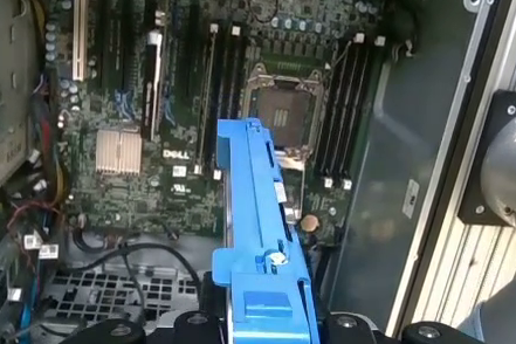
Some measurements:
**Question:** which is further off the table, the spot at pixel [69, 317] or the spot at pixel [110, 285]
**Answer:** spot at pixel [69, 317]

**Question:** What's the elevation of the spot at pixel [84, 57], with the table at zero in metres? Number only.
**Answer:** 0.030

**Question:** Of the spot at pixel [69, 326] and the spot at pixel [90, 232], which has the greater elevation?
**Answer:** spot at pixel [69, 326]

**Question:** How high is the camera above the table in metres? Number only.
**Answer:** 0.467

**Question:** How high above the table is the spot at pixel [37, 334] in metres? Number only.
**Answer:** 0.114

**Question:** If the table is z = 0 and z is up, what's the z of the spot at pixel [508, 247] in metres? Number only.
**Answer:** 0.000

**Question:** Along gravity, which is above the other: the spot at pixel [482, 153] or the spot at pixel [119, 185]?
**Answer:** spot at pixel [119, 185]

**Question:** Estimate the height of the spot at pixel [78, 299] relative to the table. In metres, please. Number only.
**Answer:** 0.070

